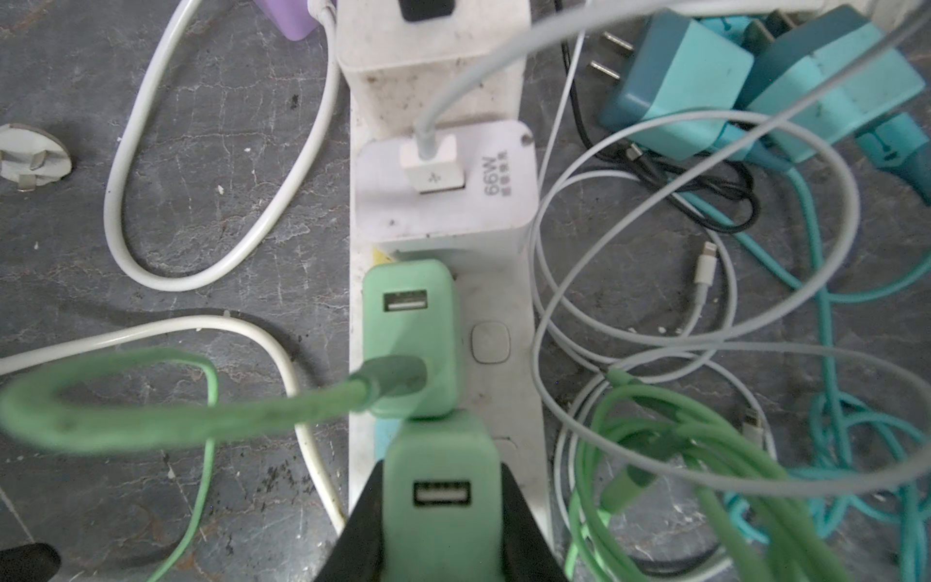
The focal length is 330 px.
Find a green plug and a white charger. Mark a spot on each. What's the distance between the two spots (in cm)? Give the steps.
Green plug: at (440, 468), depth: about 7.0 cm
White charger: at (442, 202), depth: about 8.8 cm
Offset in the image plane: about 5.8 cm
Depth offset = 8.8 - 7.0 = 1.8 cm
Total distance = sqrt(offset in the image plane^2 + depth offset^2) = sqrt(5.8^2 + 1.8^2) = 6.1 cm
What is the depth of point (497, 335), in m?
0.122
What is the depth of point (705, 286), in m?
0.154
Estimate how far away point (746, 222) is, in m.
0.151
